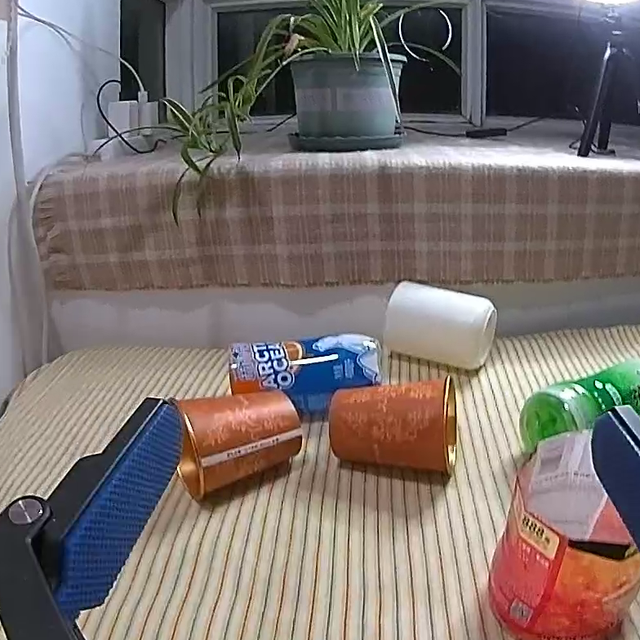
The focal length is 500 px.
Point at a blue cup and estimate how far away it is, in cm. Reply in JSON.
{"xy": [311, 369], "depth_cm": 38.6}
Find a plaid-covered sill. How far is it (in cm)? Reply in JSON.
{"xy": [406, 221], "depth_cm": 51.4}
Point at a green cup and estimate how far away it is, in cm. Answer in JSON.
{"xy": [595, 399], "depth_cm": 31.9}
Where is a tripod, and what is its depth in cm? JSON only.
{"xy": [614, 59], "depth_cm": 55.6}
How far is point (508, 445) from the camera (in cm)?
36.7
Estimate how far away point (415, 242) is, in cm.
52.1
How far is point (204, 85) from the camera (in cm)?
113.4
